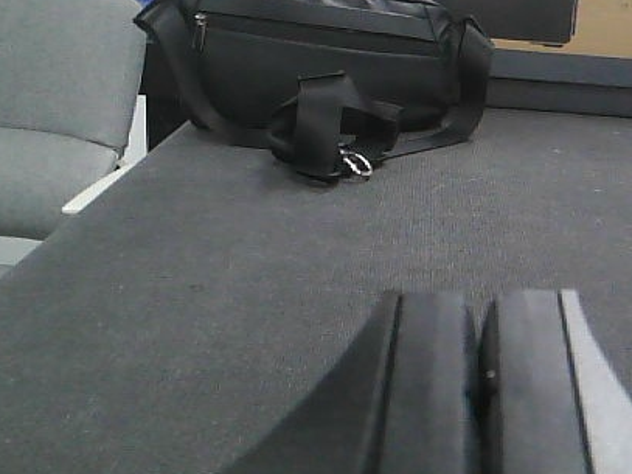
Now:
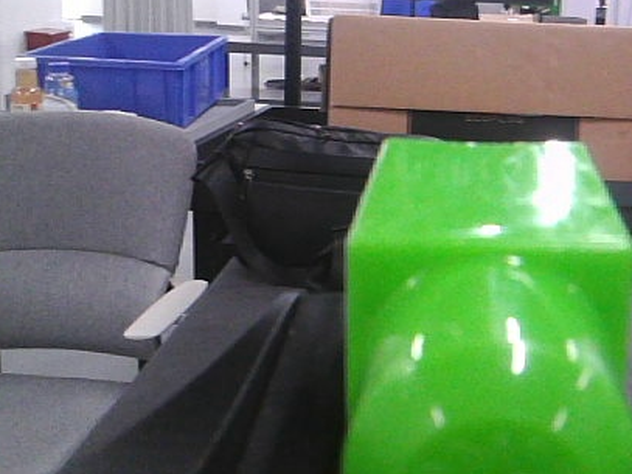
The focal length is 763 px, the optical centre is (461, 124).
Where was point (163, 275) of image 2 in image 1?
[111, 156]
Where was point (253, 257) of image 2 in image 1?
[208, 115]
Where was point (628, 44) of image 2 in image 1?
out of view
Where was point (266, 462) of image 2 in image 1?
on the gripper
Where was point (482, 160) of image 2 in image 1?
moved
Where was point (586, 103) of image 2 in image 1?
out of view
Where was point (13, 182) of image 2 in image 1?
out of view
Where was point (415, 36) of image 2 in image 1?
out of view
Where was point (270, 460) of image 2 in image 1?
on the gripper
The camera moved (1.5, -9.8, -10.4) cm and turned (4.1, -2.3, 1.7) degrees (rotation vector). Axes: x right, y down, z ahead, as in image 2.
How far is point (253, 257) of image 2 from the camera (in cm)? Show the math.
In image 1: (208, 115)
Lens distortion: small
With the camera's turn undone = (208, 115) rotated by (-4.1, 2.3, -1.7) degrees = (242, 176)
Parallax in y = 176 - 257 = -81 px
Pixels from centre = 176 - 124 = 52 px
Depth = (focal length * move down - pixels from centre * move ahead) / parallax = (763 * (-9.8) - 52 * (-10.4)) / (-81) = (-7477.4 - (-540.8)) / (-81) = -6936.6 / (-81) = 85.6 cm
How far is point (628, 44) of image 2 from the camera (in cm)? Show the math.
In image 1: out of view, so can't triangulate
Estimated depth ≈ 103.3 cm
